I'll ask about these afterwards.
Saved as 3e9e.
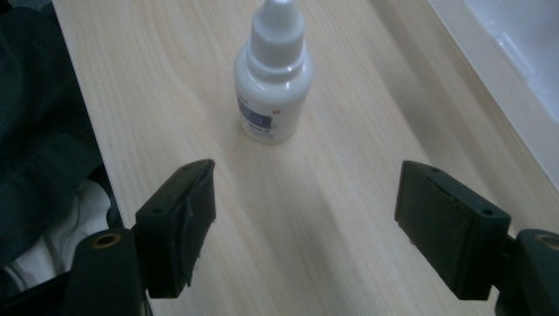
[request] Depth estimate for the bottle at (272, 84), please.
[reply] 10.3 cm
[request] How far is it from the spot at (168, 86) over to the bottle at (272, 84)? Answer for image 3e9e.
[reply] 8.2 cm
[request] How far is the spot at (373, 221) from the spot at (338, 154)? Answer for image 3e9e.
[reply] 4.0 cm
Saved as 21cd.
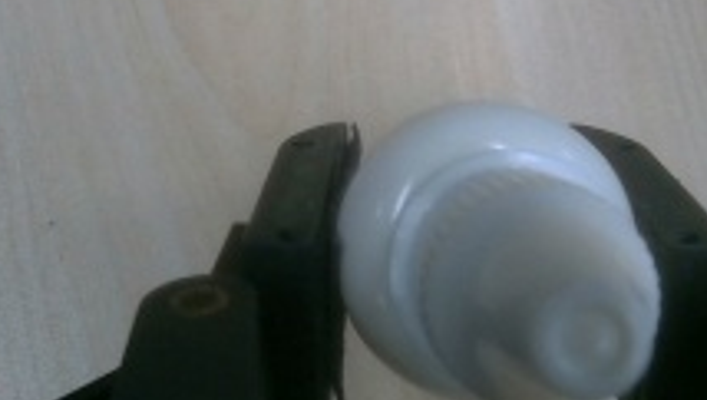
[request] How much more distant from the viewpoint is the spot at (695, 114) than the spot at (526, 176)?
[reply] 6.4 cm
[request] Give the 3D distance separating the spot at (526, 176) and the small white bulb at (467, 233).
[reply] 0.9 cm
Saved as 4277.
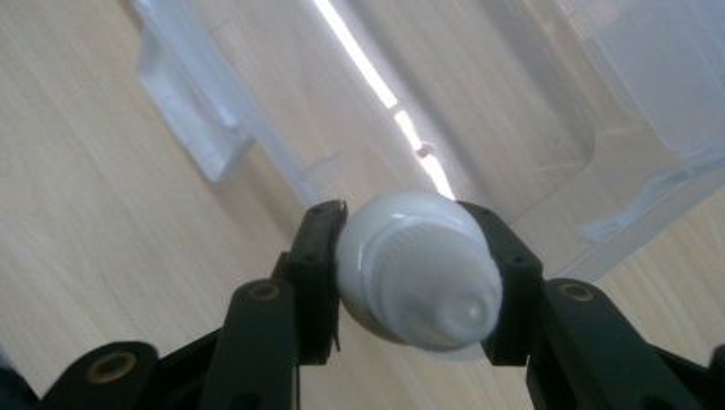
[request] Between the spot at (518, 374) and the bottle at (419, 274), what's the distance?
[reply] 22.9 cm
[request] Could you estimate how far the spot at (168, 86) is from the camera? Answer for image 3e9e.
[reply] 15.9 cm
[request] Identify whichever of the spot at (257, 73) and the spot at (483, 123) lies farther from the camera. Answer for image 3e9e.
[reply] the spot at (483, 123)
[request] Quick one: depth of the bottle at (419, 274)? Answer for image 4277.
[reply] 6.7 cm
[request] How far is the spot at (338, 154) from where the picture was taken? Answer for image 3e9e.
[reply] 15.6 cm
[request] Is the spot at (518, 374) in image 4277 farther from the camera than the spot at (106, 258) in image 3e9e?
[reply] yep
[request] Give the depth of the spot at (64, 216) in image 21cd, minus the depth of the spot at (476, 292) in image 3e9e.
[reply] 6.5 cm
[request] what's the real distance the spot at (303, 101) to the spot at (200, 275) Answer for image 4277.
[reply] 13.0 cm
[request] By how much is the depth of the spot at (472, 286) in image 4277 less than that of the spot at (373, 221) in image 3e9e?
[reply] 8.4 cm
